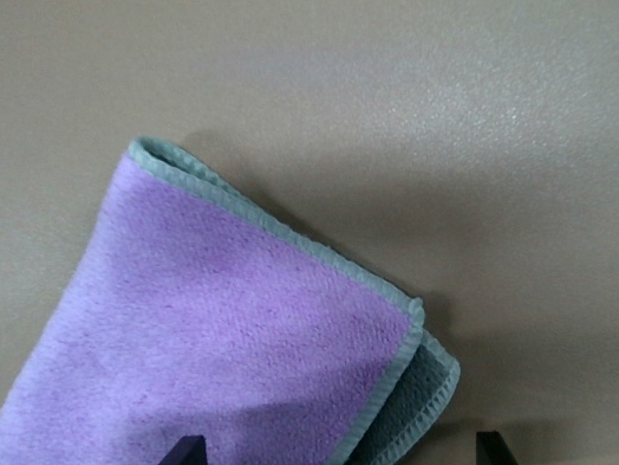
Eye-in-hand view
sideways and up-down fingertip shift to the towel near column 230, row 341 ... 3.8 centimetres left, 3.7 centimetres up
